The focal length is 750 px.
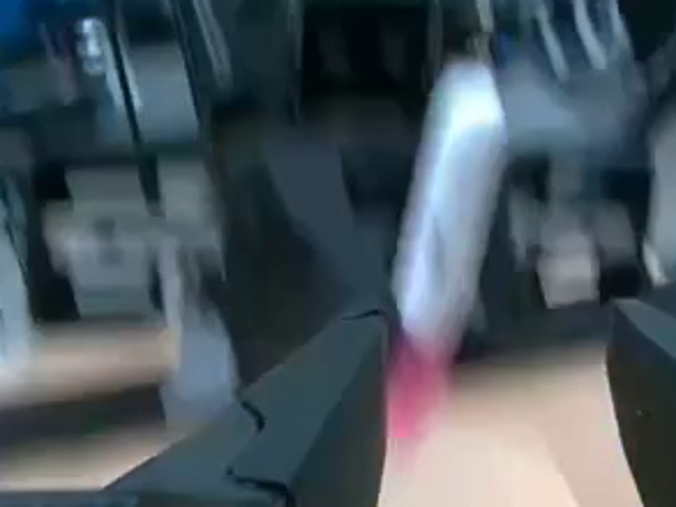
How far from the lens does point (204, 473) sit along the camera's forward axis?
63mm

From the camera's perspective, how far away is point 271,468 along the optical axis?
0.209 ft

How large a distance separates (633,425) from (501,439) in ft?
1.398

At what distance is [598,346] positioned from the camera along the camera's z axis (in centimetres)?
57.5

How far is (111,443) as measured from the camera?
0.570m

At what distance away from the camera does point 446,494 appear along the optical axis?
18.23 inches

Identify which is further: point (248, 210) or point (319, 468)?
point (248, 210)

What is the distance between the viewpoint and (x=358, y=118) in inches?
9.31

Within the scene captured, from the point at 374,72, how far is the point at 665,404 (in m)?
0.170

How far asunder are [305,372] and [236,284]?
0.386 feet

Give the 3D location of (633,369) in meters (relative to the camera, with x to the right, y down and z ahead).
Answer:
(0.037, 0.015, 0.092)

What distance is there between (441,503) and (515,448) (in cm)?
6.6

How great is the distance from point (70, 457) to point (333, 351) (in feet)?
1.746

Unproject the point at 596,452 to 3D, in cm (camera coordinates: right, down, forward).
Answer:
(16.5, 12.6, 46.8)

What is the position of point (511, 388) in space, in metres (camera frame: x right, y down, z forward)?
(0.129, 0.099, 0.551)

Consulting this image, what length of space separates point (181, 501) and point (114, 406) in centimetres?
58.2

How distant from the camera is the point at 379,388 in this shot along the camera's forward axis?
9.5cm

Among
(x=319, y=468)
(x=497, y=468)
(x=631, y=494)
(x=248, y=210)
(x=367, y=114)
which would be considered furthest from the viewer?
(x=497, y=468)

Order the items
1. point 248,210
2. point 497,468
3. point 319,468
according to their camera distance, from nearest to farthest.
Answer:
point 319,468 → point 248,210 → point 497,468

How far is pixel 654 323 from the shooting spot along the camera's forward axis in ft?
0.301

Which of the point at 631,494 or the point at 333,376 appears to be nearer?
the point at 333,376

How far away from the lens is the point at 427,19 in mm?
222
